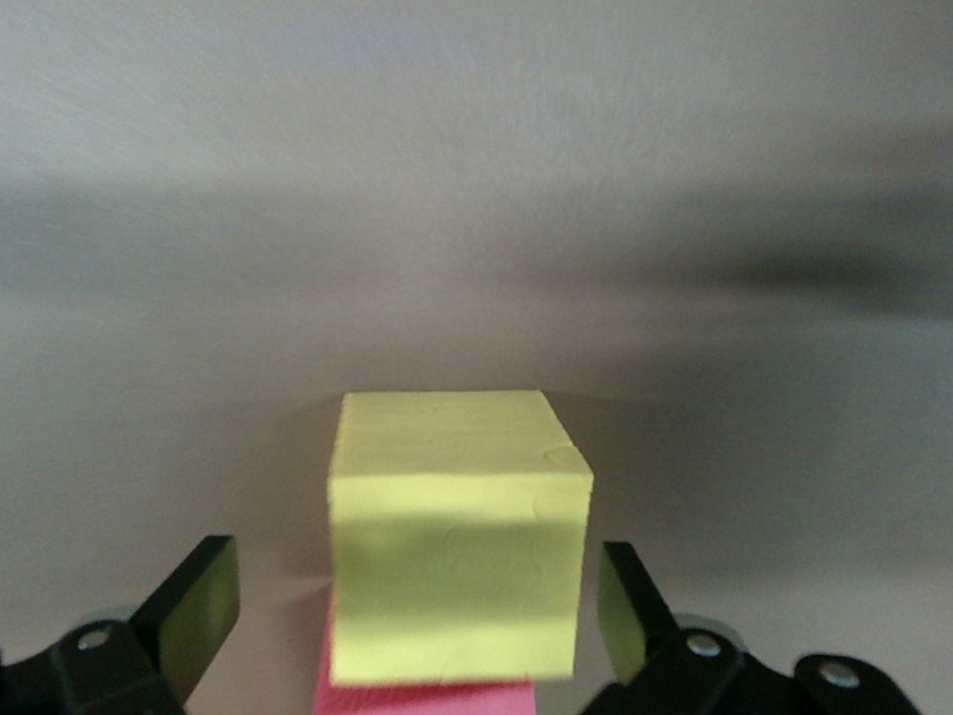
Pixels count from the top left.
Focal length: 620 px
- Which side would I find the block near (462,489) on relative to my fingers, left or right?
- Right, that's it.
